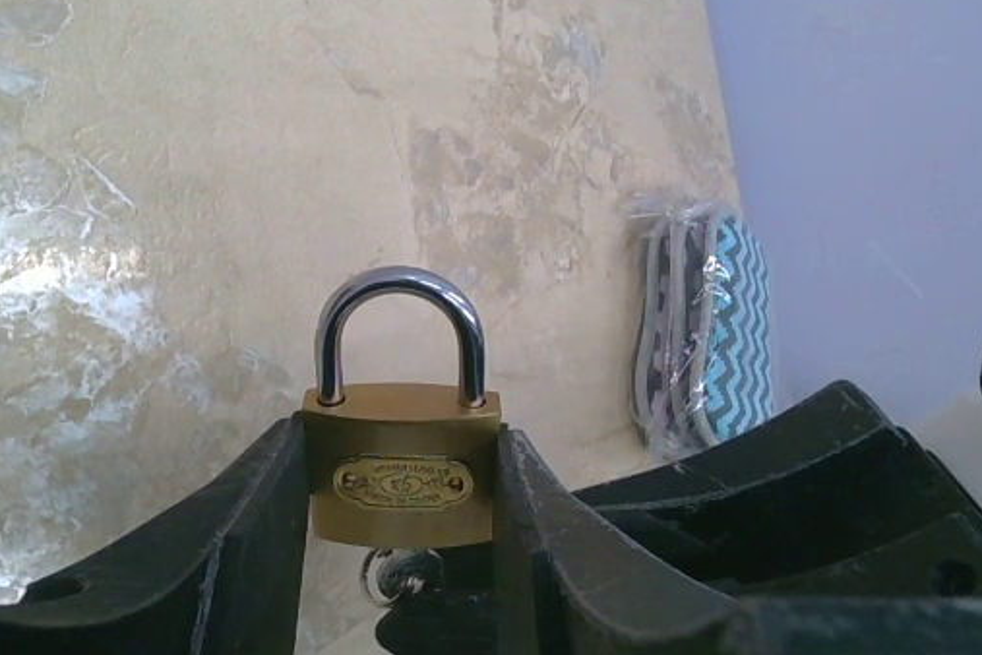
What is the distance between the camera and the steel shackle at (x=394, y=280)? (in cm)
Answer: around 13.6 centimeters
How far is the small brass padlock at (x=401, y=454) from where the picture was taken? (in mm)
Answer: around 140 millimeters
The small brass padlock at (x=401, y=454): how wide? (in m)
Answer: around 0.036 meters
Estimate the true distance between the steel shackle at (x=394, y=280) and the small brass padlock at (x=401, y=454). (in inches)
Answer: around 1.3 inches
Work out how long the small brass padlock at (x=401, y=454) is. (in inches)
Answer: around 2.2 inches
